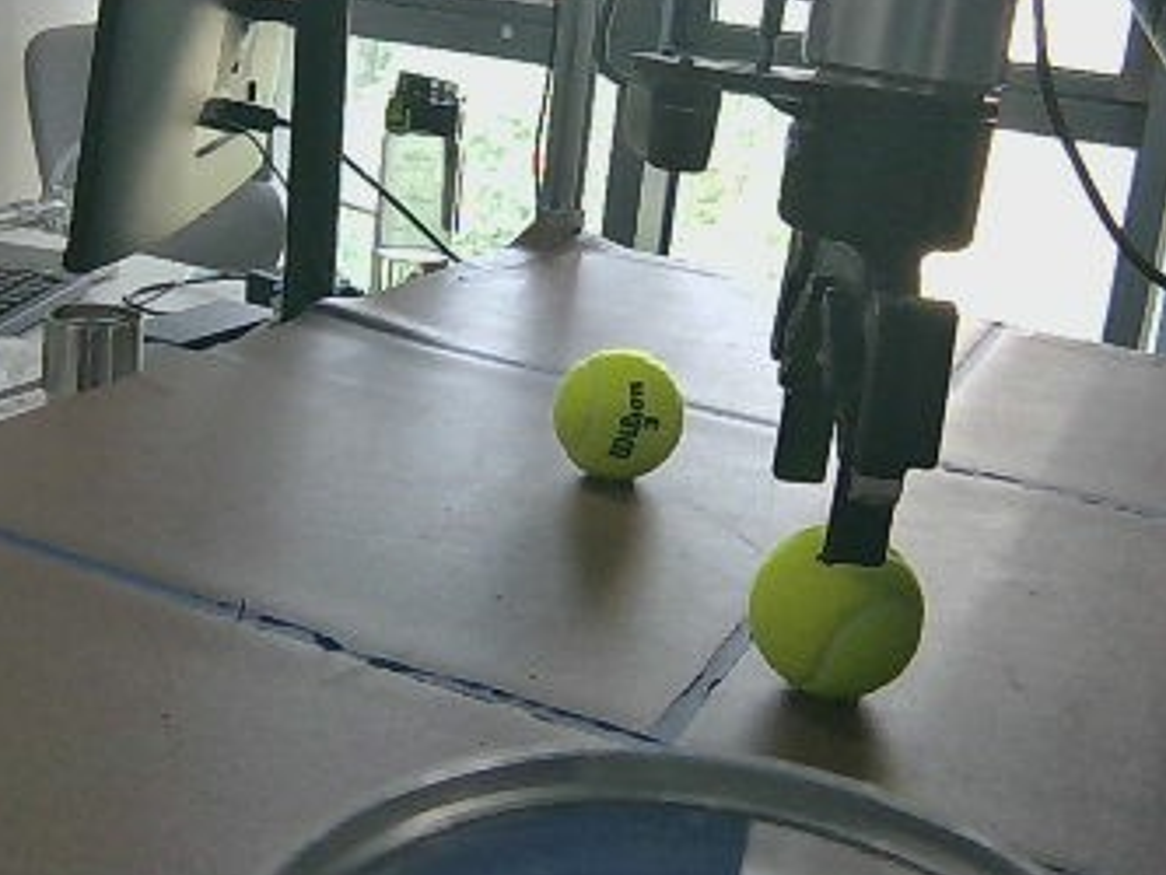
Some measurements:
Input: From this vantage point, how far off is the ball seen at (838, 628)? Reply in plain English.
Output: Relative to the camera, the ball seen at (838, 628) sits at a depth of 0.61 m.
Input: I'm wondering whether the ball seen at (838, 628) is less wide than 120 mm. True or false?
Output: True.
